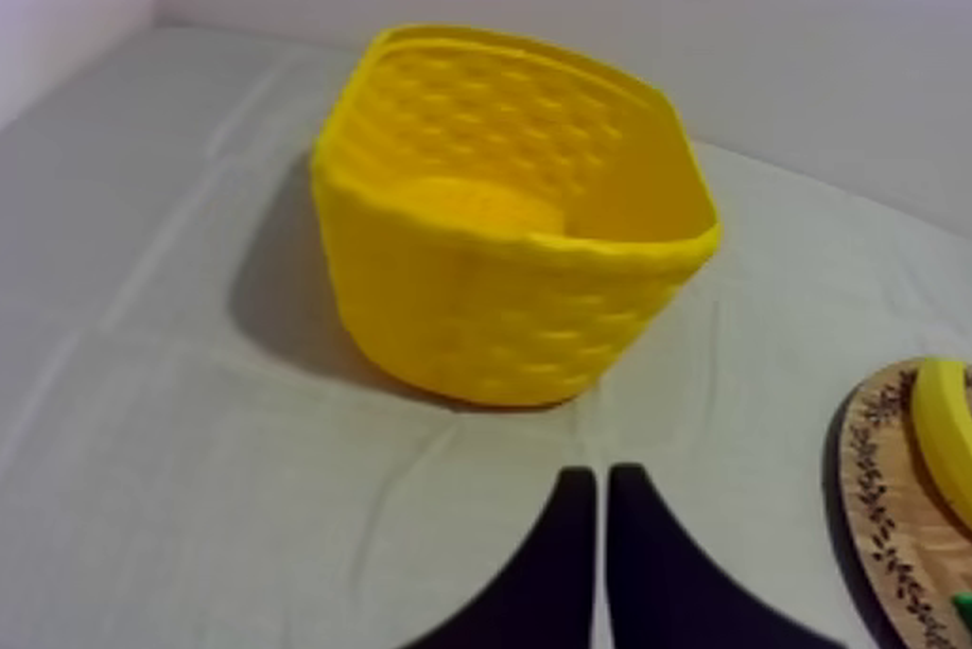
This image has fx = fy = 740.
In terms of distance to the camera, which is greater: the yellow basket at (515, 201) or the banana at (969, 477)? The yellow basket is further away.
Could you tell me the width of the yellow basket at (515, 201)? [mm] I'd put it at 174 millimeters.
